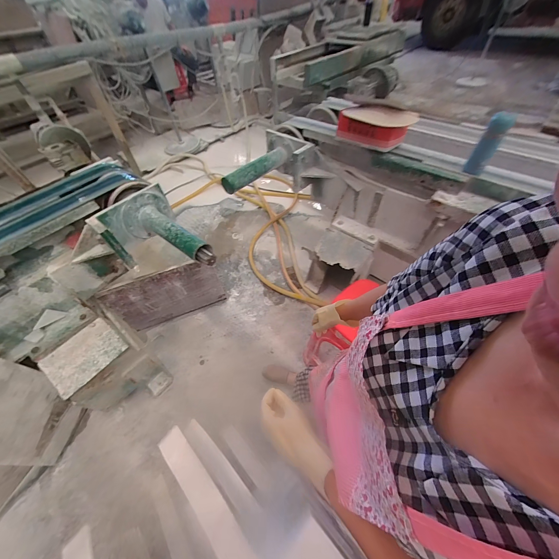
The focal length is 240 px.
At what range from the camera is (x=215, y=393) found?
1.217 meters

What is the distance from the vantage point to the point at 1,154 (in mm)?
957

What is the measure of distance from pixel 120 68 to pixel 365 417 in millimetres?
2601

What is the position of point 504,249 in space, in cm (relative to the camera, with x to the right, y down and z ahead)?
(16.5, -2.2, 17.3)

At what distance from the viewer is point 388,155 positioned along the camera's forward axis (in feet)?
3.368

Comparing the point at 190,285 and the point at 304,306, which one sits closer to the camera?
the point at 190,285

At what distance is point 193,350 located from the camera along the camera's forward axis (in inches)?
53.85

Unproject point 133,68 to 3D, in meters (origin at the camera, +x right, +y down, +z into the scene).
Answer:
(-1.094, -1.576, 1.769)

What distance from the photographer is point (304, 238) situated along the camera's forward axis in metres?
1.826

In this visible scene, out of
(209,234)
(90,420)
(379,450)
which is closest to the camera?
(379,450)

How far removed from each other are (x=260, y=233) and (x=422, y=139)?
1.182 m

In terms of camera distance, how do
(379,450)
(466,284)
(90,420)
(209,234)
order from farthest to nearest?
(209,234), (90,420), (379,450), (466,284)

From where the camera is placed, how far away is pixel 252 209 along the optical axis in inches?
85.95

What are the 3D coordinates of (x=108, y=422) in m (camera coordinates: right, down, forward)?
(-0.834, 0.700, 1.155)

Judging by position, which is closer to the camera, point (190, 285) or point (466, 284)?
point (466, 284)

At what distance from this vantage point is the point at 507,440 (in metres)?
0.145

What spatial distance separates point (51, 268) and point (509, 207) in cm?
132.1

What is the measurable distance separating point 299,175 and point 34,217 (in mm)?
1170

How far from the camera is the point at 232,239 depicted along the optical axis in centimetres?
197.1

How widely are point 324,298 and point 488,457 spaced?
52.87 inches

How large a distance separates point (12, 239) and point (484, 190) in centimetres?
171.5

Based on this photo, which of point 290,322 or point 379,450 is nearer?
point 379,450

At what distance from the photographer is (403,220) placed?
1105 millimetres
